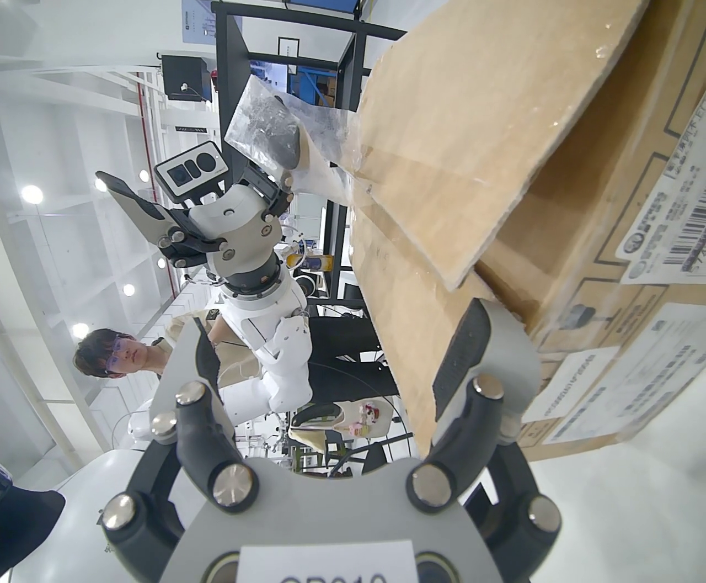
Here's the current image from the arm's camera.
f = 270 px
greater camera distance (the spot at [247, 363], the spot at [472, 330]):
the spot at [247, 363]
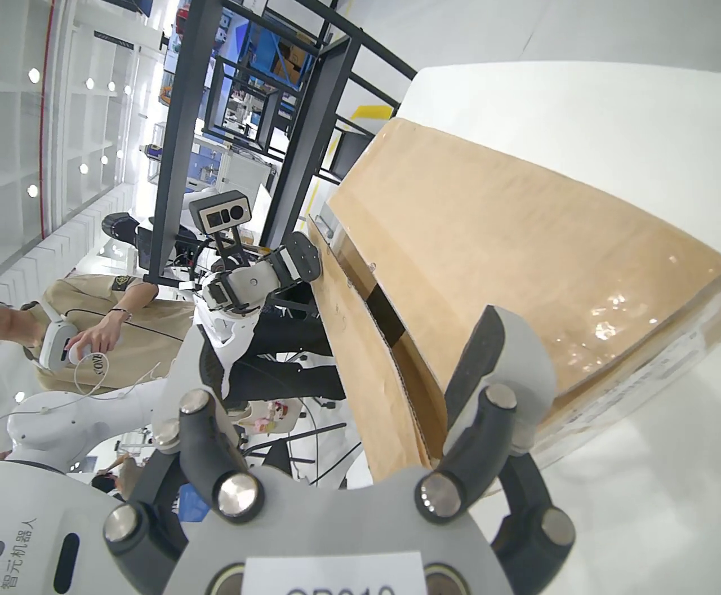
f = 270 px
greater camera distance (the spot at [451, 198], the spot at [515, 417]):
the spot at [451, 198]
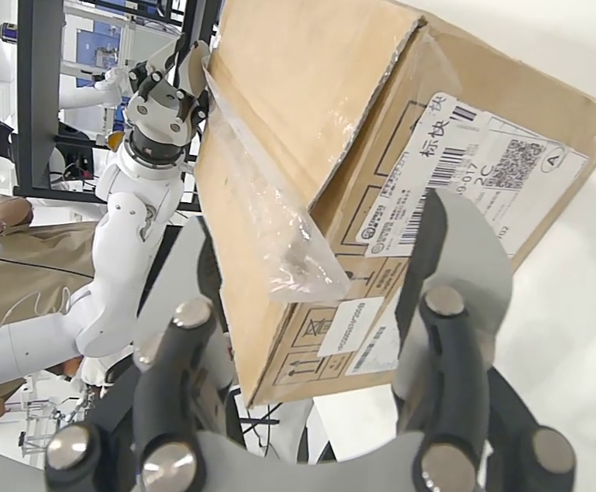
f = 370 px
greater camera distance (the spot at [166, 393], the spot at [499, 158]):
the spot at [499, 158]
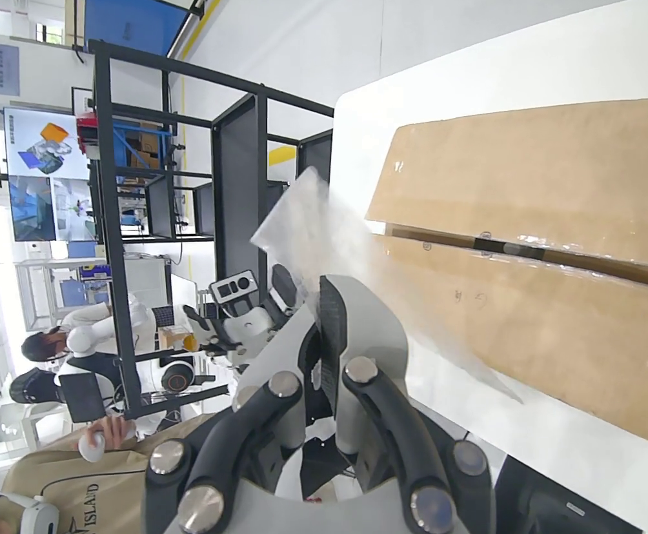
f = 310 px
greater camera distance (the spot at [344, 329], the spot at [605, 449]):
the spot at [605, 449]
